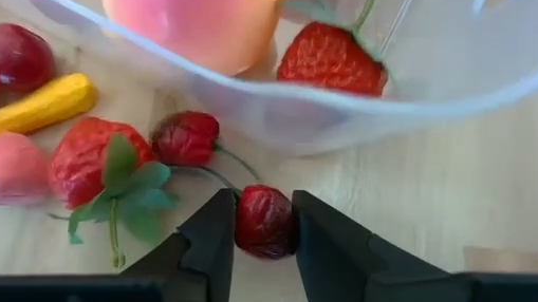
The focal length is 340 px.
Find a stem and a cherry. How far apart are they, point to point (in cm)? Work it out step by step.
Stem: pixel (220, 148), depth ~ 12.2 cm
Cherry: pixel (18, 50), depth ~ 11.5 cm
Offset across the image ~ 7.6 cm
Depth offset = 12.2 - 11.5 = 0.7 cm
Straight-line distance = sqrt(offset across the image**2 + depth offset**2) = sqrt(7.6**2 + 0.7**2) = 7.6 cm
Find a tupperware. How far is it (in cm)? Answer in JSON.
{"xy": [471, 52], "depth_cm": 12.6}
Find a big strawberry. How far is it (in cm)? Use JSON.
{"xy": [76, 162], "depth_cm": 10.1}
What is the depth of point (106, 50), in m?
0.132
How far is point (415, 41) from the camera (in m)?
0.128
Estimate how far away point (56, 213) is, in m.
0.121
